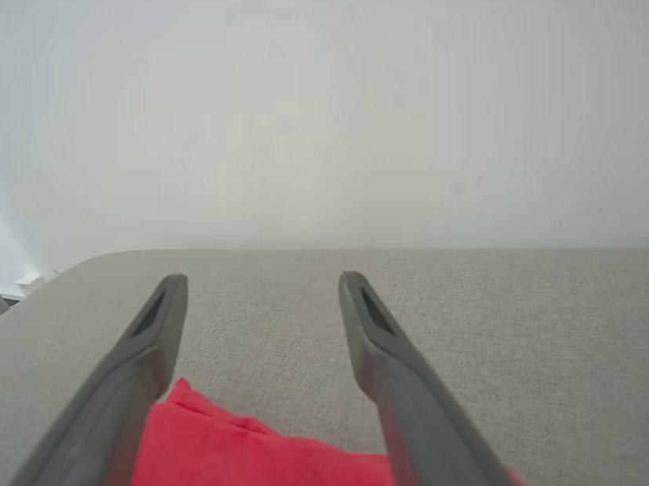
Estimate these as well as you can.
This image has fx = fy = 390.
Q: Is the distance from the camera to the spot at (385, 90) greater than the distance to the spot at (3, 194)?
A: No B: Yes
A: A
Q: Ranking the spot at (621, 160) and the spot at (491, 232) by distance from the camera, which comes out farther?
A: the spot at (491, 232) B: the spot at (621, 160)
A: A
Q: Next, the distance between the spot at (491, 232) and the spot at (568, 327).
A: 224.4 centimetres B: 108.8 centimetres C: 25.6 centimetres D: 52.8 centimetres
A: C
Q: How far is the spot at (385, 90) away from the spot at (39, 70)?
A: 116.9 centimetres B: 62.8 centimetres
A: B
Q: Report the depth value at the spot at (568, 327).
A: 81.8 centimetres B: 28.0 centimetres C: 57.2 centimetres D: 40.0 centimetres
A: B
